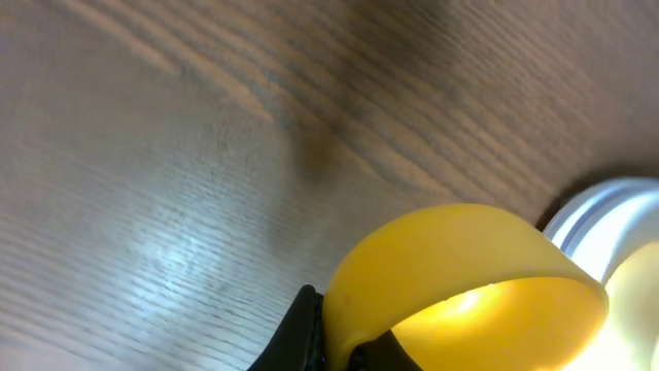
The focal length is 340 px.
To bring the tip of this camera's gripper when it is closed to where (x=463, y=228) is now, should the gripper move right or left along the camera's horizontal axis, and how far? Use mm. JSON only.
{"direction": "right", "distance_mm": 32}

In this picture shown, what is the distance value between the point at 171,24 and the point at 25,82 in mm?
82

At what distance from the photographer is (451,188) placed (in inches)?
9.16

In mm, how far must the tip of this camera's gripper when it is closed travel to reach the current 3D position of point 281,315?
140

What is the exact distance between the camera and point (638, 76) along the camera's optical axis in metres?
0.25

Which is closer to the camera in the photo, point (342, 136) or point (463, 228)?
point (463, 228)

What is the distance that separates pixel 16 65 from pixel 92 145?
5.3cm

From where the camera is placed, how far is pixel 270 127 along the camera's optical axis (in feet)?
0.67

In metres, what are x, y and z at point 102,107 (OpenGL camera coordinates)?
(-0.129, 0.044, -0.185)

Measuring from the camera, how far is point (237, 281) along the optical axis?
21.2 centimetres

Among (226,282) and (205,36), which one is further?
(226,282)

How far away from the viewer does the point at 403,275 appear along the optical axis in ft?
0.23

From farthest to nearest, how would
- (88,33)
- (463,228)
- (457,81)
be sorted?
(457,81) → (88,33) → (463,228)

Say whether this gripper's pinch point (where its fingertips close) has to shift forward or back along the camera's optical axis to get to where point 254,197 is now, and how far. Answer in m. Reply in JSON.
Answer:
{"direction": "forward", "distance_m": 0.112}

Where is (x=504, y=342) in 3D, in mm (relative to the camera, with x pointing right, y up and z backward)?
(60, -55, -116)

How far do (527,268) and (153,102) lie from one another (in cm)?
19.7

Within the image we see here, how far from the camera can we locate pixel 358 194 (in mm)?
220

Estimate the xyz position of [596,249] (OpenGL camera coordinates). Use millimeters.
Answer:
(173, -42, -217)

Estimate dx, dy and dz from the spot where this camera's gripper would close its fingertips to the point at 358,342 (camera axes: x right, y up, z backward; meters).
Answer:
(0.006, 0.004, 0.031)

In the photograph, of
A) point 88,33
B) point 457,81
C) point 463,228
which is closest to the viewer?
point 463,228

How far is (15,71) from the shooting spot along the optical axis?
175 millimetres

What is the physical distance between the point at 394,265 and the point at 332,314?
0.02 meters

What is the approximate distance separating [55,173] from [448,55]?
0.25 m

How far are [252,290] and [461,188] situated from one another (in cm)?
15.7

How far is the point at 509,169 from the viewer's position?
23.9 cm

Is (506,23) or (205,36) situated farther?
(506,23)

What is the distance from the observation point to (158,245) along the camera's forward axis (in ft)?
0.66
